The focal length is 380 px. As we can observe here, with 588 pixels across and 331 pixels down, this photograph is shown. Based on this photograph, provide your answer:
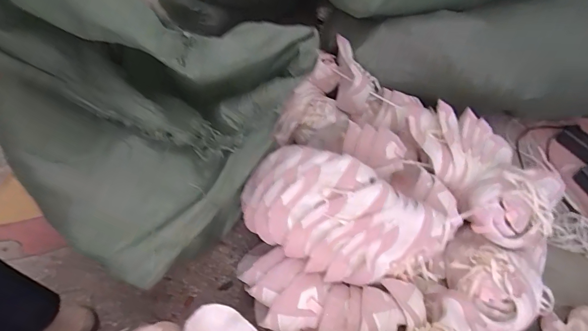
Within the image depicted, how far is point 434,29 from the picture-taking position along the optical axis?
1120mm

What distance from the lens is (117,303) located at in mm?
847

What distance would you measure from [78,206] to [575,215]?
120.4cm

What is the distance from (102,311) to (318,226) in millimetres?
538

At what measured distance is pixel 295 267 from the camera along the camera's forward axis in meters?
0.70

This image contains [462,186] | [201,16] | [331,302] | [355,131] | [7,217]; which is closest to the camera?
[331,302]

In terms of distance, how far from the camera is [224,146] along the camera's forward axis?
734mm

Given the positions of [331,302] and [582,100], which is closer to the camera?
[331,302]

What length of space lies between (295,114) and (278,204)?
17.48 inches

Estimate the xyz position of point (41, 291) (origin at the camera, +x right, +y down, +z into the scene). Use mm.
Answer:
(-472, 236, 704)

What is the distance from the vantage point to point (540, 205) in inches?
29.08

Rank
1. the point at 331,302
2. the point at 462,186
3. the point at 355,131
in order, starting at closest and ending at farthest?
the point at 331,302 < the point at 462,186 < the point at 355,131

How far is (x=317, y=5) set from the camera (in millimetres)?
1183

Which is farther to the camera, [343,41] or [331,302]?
[343,41]

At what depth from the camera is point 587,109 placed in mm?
1158

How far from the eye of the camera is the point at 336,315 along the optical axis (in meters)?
0.65

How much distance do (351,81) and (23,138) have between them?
0.79 m

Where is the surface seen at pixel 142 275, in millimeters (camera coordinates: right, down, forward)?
(-286, 209, 715)

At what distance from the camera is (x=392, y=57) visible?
1.07 meters

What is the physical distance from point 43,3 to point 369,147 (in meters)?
0.67

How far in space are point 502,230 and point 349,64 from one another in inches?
22.06

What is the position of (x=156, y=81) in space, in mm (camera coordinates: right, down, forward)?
(-317, -194, 870)

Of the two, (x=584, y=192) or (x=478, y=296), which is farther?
(x=584, y=192)
